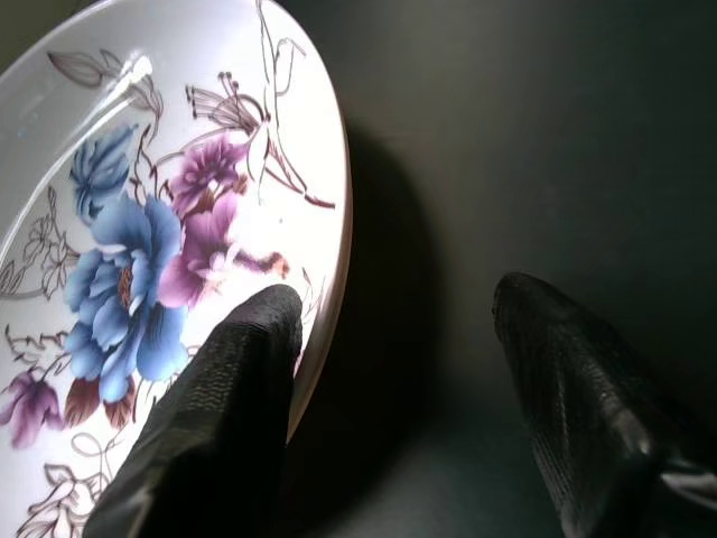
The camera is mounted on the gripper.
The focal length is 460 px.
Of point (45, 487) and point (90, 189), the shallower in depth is point (45, 487).
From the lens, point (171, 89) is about 17.2 cm away.
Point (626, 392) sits 6.2 cm from the camera.
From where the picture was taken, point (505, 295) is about 10.2 cm away.
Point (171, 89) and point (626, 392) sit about 17.6 cm from each other.
